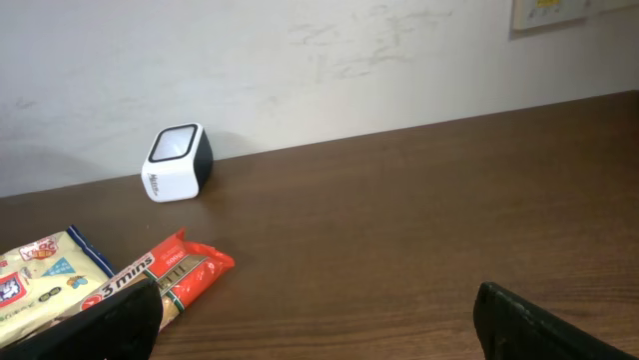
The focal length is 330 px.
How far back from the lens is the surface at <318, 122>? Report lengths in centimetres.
Approximately 61.8 centimetres.
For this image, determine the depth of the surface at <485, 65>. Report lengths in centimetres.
Approximately 56.8 centimetres.
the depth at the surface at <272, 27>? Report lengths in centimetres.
Approximately 53.4 centimetres.
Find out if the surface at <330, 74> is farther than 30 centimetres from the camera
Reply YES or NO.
YES.
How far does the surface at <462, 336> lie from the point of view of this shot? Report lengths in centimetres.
Approximately 24.8 centimetres.
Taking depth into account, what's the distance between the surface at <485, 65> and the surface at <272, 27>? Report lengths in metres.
Approximately 0.377 metres.
